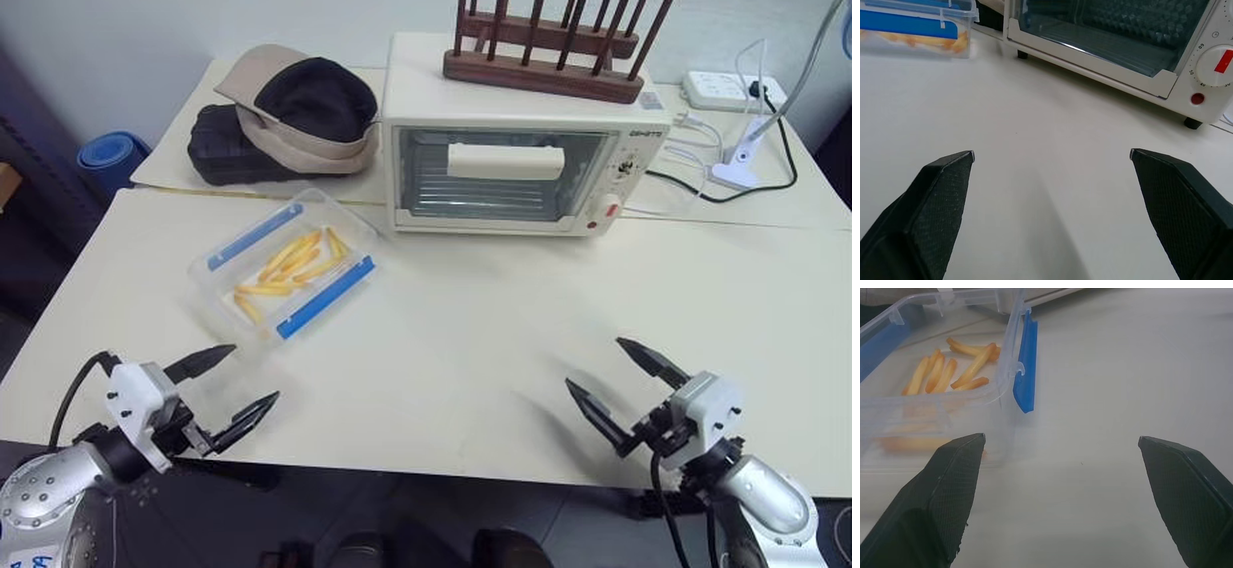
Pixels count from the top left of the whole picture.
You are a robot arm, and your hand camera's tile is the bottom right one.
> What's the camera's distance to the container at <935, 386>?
21.7 cm
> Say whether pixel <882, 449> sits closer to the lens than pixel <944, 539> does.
no
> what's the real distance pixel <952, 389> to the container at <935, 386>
1.5 cm
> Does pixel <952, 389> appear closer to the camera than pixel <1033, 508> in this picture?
no
